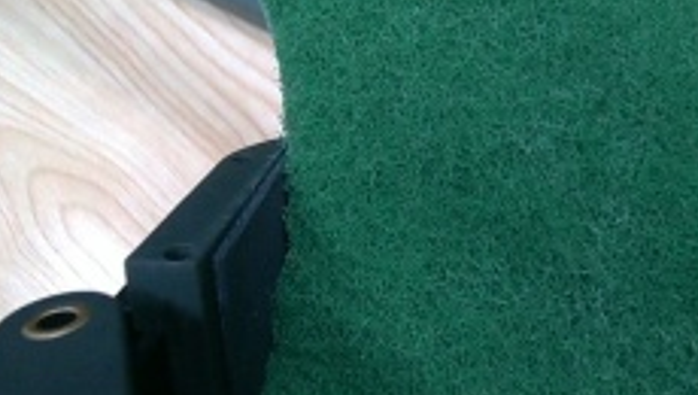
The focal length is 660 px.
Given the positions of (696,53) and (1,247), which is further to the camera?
(1,247)

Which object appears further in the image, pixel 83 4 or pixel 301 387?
pixel 83 4

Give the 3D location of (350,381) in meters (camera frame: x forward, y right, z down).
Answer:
(0.074, 0.001, 0.020)

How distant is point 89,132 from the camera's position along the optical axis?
0.264 m

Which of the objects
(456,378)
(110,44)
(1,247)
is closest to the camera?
(456,378)

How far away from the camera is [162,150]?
252 mm

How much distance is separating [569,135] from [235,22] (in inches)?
8.40

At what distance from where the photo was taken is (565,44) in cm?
7.6

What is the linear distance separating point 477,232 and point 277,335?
1.02 inches

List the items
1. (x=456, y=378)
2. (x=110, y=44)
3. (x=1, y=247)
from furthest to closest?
1. (x=110, y=44)
2. (x=1, y=247)
3. (x=456, y=378)

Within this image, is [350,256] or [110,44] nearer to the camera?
[350,256]

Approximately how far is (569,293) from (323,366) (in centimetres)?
2.8

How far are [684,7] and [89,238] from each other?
0.713 feet

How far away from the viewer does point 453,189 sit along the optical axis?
0.248 feet

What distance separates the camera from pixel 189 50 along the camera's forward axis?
0.266 metres

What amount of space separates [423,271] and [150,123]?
0.669ft

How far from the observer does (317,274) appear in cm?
7.9

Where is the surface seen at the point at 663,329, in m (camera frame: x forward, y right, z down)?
(0.068, 0.034, 0.015)

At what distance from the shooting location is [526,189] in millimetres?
74

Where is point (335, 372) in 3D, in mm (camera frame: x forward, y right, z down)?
(75, -1, 19)

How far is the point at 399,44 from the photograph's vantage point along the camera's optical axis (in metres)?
0.081

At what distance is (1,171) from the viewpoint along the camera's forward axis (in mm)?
267

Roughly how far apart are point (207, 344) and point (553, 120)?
0.145 feet
